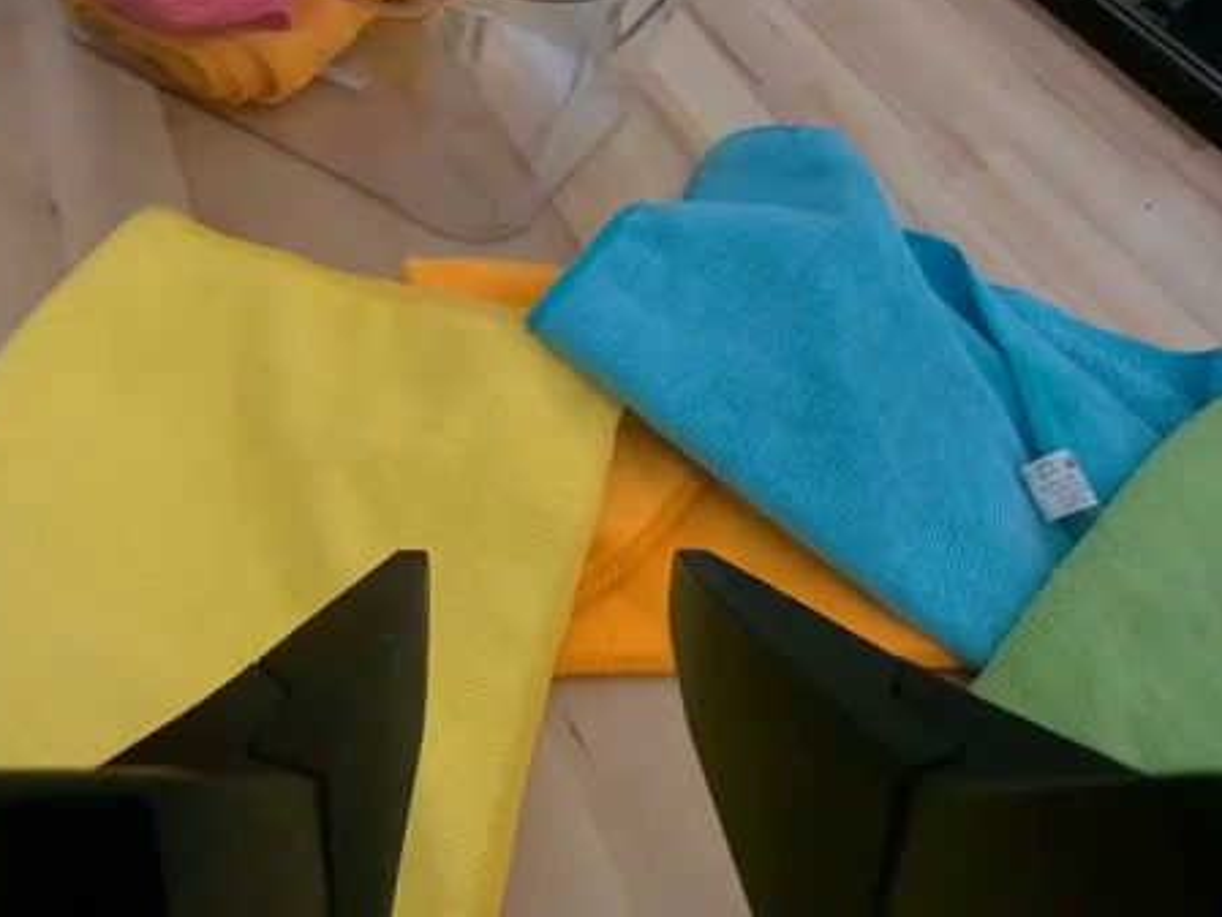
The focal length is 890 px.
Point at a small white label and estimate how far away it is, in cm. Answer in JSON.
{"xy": [1065, 496], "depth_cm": 29.9}
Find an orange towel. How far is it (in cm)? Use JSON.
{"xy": [249, 63], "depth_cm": 34.8}
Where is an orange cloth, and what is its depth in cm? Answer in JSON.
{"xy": [670, 510], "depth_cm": 27.6}
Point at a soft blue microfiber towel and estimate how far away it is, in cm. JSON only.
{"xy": [864, 382], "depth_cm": 28.7}
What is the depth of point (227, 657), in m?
0.231
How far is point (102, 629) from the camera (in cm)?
23.1
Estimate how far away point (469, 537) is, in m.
0.251
